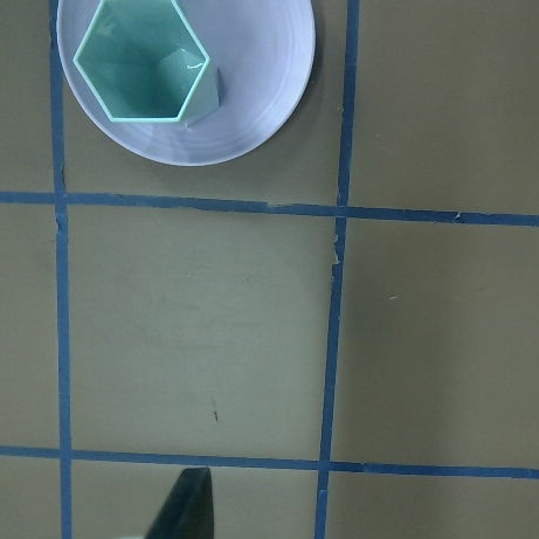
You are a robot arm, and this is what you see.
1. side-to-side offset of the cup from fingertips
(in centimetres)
left 16.3
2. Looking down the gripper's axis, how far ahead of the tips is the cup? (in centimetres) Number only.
28.3
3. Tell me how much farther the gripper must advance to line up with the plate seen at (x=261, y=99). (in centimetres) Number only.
31.2
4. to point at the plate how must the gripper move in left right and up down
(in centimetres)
left 7.3, then up 17.5
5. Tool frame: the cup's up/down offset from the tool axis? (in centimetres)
up 19.9
